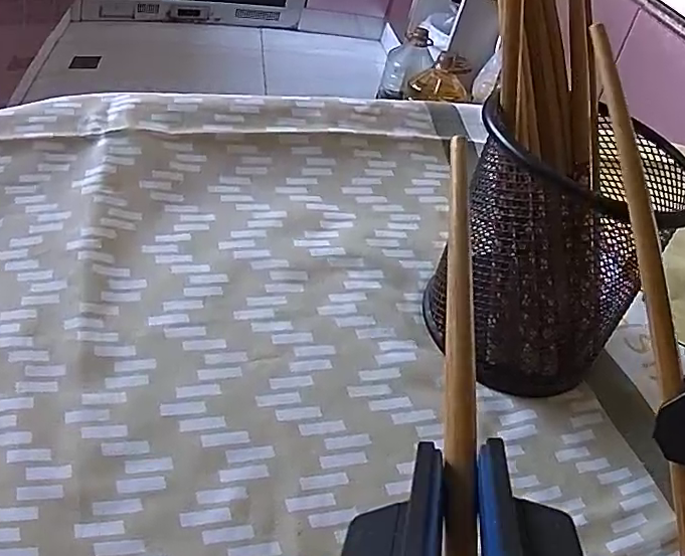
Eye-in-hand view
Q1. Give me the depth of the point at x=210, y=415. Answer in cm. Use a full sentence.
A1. The estimated depth of the point at x=210, y=415 from the camera is 20.9 cm.

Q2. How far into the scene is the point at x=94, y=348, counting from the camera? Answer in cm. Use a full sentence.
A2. The z-distance from the camera to the point at x=94, y=348 is 21.9 cm.

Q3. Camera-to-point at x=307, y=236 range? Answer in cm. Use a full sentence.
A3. The point at x=307, y=236 appears at a camera distance of 28.9 cm.

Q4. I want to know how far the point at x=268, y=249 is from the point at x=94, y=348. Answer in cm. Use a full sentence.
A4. Taking depth into account, the point at x=268, y=249 and the point at x=94, y=348 are 9.2 cm apart.

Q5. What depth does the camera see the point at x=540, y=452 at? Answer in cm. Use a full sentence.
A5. The camera is separated from the point at x=540, y=452 by 22.0 cm.

